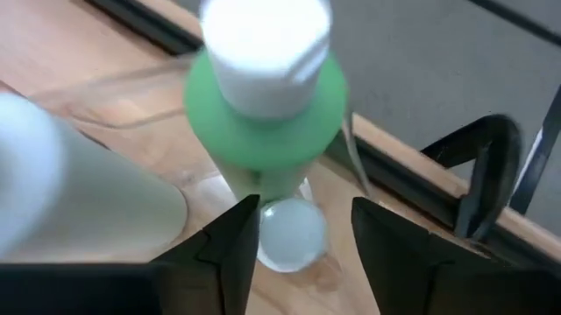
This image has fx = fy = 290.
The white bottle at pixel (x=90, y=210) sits 7.6 centimetres from the gripper's fingertips.
